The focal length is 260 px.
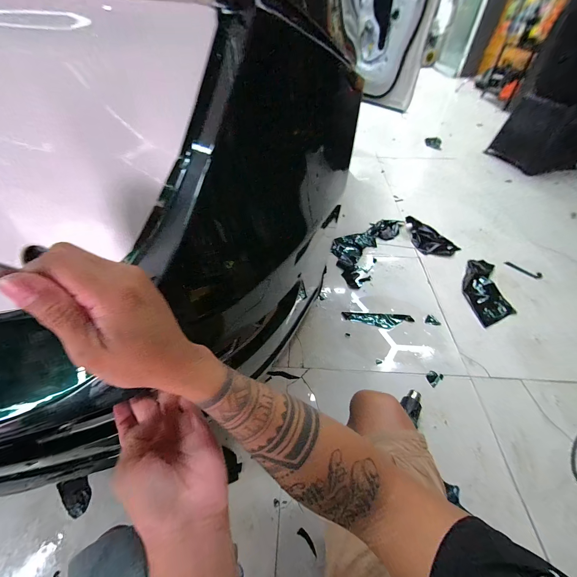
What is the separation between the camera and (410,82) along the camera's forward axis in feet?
5.626

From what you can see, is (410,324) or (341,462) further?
(410,324)

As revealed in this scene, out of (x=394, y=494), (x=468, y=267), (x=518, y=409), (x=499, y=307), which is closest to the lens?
(x=394, y=494)

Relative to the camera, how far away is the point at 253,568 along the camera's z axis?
569 millimetres

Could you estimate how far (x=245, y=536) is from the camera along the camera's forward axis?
0.596 meters

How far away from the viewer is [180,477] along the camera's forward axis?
0.197m

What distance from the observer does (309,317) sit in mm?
1044

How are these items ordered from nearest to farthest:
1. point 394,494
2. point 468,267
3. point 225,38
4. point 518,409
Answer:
point 225,38
point 394,494
point 518,409
point 468,267

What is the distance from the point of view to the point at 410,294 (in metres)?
1.161

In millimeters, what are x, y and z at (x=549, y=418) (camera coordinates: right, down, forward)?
(800, 400, 796)

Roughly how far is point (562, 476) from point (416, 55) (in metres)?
2.159

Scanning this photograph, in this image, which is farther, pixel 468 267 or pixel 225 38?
pixel 468 267

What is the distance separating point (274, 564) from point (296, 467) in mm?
585

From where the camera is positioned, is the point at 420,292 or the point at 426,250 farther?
the point at 426,250

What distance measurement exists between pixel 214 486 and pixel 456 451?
82.6 centimetres

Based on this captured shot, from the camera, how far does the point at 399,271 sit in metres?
1.238

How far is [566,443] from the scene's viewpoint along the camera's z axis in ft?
2.509

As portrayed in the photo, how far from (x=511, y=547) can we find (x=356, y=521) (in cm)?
11.5

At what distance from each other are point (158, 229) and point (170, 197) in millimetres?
33

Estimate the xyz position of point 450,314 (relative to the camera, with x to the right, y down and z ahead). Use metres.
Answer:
(0.668, 0.107, 1.070)

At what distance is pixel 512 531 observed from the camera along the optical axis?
2.080 ft

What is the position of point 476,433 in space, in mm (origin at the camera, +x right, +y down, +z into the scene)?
(556, 428, 766)

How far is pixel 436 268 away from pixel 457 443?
77.4cm
